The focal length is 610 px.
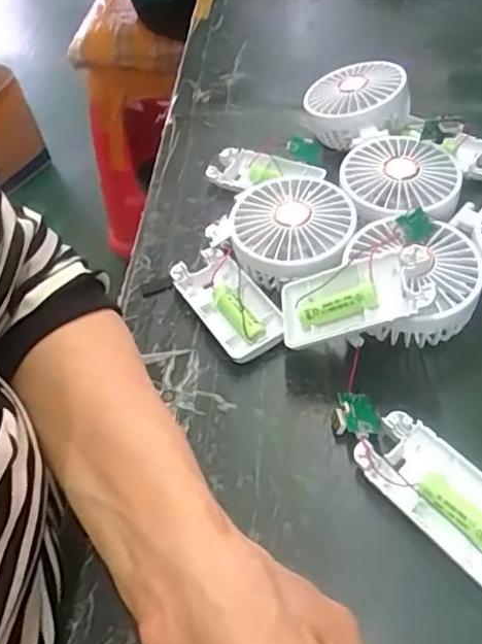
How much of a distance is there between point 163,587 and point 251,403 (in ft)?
0.490

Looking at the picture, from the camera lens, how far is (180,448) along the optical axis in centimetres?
28.1

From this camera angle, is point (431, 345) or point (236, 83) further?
point (236, 83)

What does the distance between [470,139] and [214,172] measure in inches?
8.44

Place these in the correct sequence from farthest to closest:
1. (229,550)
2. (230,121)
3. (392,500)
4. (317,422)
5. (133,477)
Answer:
(230,121), (317,422), (392,500), (133,477), (229,550)

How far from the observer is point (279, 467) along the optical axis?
357mm

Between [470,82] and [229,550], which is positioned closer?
[229,550]

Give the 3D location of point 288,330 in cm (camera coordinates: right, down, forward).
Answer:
(3.0, 0.4, 37.3)

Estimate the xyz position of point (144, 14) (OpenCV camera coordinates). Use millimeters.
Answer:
(-169, -539, 1036)

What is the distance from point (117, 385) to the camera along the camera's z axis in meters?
0.308

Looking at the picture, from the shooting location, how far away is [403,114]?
486mm

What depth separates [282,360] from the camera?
1.308ft

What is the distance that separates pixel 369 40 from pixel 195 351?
443 mm

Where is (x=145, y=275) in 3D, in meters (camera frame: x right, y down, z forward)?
(-0.069, -0.035, 0.455)

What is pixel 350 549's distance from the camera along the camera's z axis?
0.324m

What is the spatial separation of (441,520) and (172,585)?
0.478 ft

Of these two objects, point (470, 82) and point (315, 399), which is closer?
point (315, 399)

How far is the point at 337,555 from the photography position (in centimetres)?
32.4

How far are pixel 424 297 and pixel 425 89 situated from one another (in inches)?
13.19

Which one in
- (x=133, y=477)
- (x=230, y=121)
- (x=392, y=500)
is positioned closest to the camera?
(x=133, y=477)

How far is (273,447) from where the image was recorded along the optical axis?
0.364 meters

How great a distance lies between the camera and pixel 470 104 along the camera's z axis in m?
0.544

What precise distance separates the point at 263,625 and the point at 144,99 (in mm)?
1098
